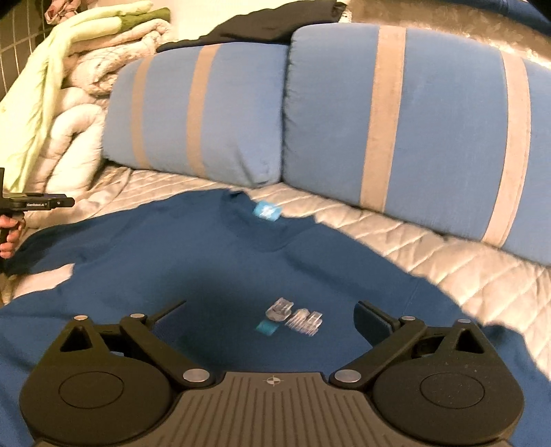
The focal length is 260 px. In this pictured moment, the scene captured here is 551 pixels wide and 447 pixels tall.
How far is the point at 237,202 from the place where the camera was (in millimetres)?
438

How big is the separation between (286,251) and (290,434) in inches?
12.45

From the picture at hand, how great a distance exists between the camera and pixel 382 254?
0.34m

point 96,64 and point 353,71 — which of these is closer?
point 353,71

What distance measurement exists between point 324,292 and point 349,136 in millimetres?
236

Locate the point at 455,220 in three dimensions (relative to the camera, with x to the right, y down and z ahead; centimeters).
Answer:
(27.3, -2.9, 31.7)

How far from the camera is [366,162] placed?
362mm

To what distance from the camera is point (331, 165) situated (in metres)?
0.40

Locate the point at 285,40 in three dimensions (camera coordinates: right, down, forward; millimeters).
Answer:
(23, -384, 388)

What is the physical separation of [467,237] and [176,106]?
61.6 centimetres

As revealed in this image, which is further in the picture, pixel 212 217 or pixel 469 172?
pixel 212 217

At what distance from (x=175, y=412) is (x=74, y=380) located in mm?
29

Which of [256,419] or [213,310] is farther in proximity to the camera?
[213,310]

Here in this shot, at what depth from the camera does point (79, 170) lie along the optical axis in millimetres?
564

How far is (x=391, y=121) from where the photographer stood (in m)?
0.32

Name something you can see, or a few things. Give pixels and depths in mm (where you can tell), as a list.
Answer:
- light blue label (266, 210): 406 mm
- dark blue T-shirt (212, 262): 338 mm
- grey quilted bed cover (430, 254): 316 mm
- bundled pale quilt (68, 103)

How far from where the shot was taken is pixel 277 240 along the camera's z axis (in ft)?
1.21

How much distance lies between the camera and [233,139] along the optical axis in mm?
465
